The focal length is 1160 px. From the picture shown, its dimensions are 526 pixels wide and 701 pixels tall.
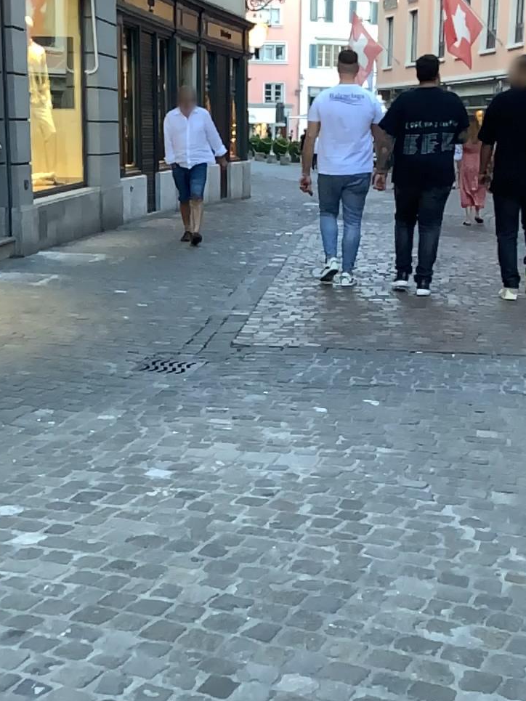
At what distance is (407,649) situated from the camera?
274 cm

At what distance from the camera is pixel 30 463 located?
419 centimetres

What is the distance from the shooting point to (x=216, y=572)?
10.5 ft

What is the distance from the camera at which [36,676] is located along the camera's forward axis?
257 centimetres

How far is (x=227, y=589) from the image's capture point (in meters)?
3.08

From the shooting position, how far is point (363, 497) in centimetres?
384

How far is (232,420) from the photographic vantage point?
473 centimetres
